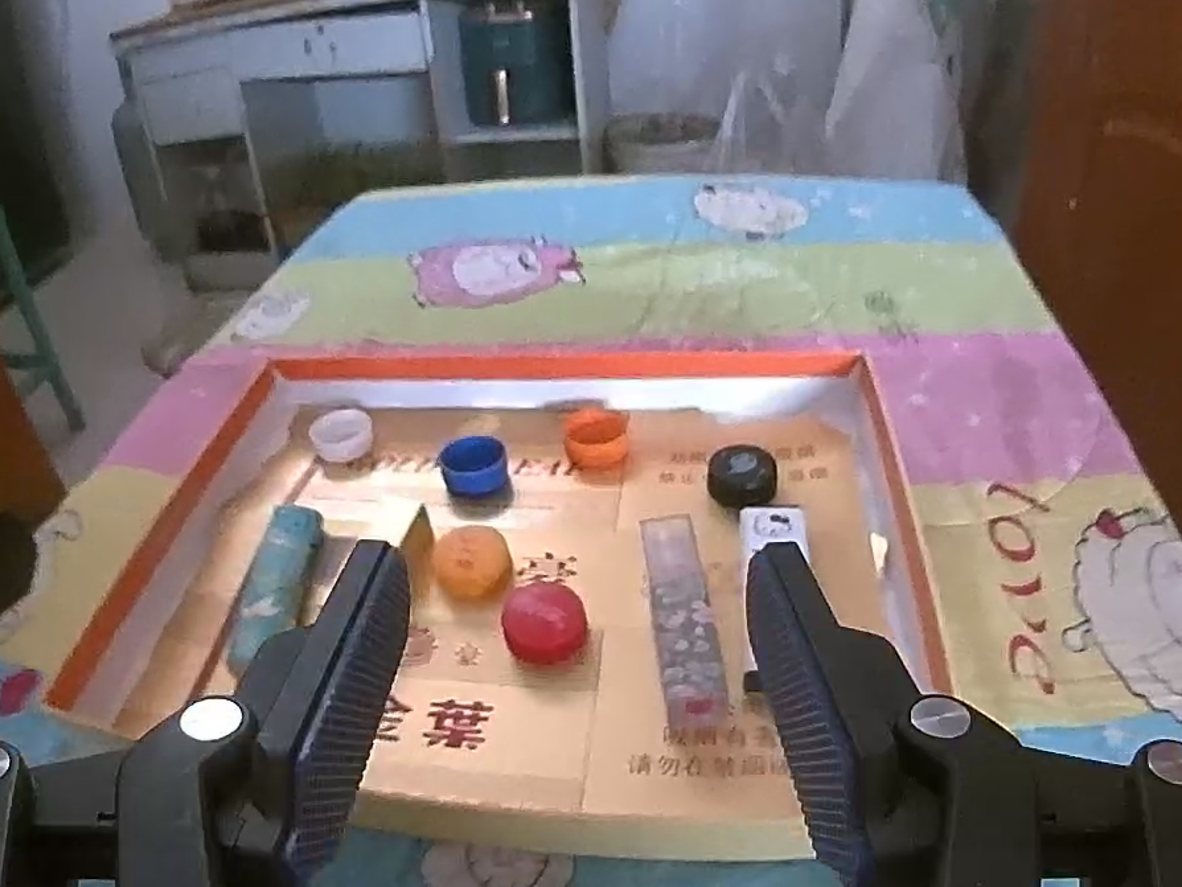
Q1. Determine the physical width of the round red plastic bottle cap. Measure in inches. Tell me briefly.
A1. About 1.2 in across.

